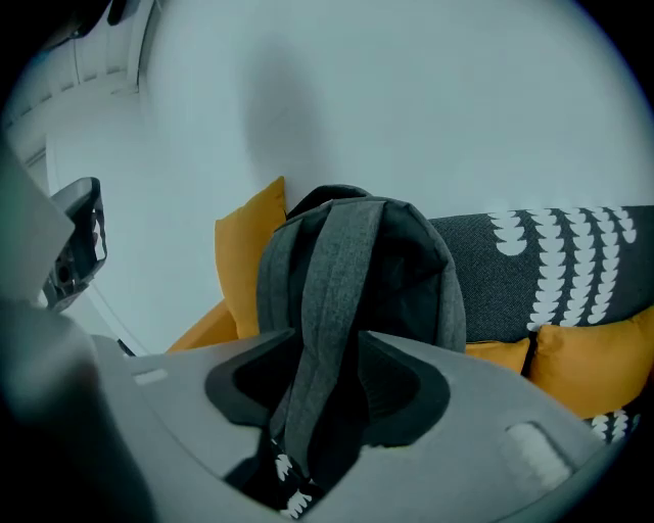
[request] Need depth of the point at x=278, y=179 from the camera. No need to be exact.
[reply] 0.32 metres
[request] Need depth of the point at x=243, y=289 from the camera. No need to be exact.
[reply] 0.36 metres
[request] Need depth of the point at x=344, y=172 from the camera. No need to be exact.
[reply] 0.25 metres
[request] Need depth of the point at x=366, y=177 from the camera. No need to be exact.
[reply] 0.24 metres
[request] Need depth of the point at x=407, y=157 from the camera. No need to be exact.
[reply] 0.19 metres
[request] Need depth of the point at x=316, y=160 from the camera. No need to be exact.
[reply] 0.26 metres
